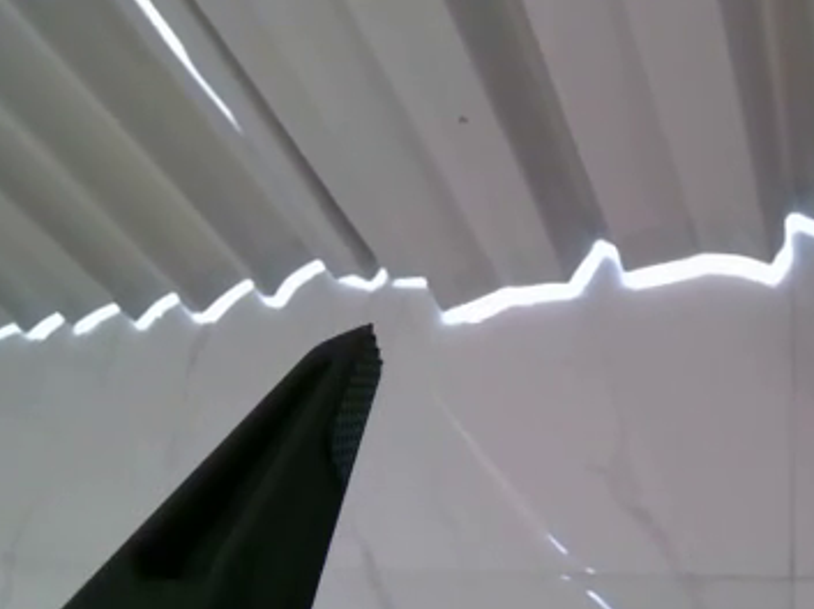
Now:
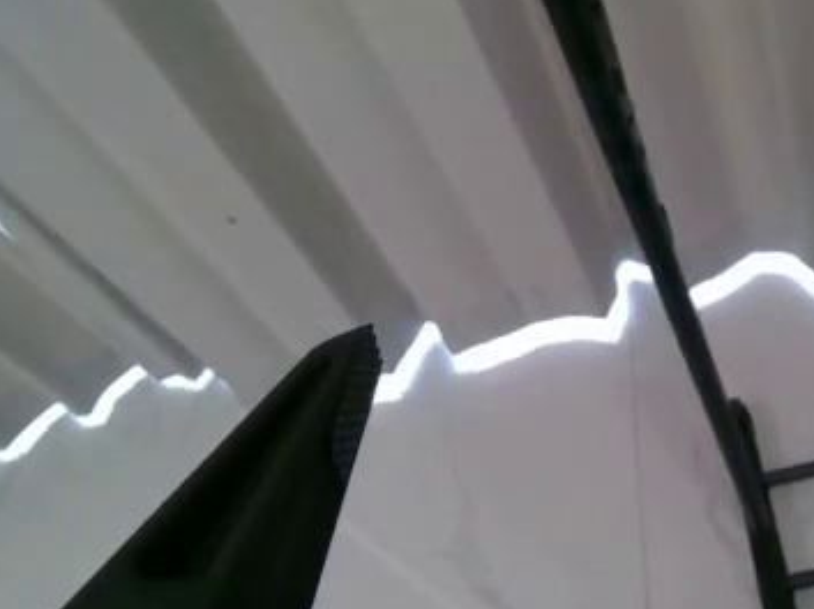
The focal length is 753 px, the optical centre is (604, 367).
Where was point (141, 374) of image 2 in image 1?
[320, 268]
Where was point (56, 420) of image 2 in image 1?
[243, 296]
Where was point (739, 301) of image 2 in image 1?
out of view
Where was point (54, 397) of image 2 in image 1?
[246, 275]
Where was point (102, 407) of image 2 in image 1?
[284, 291]
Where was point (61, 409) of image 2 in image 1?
[249, 286]
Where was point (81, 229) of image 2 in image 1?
[306, 128]
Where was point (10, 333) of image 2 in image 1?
[218, 215]
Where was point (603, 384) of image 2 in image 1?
[762, 334]
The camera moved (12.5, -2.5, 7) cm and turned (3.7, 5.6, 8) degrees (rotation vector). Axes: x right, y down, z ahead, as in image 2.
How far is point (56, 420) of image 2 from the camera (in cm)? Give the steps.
In image 1: (243, 296)
Lens distortion: too large to triangulate
Estimated depth: about 136.9 cm
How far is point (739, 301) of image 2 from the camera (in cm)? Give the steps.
In image 1: out of view, so can't triangulate
Estimated depth: about 109.1 cm
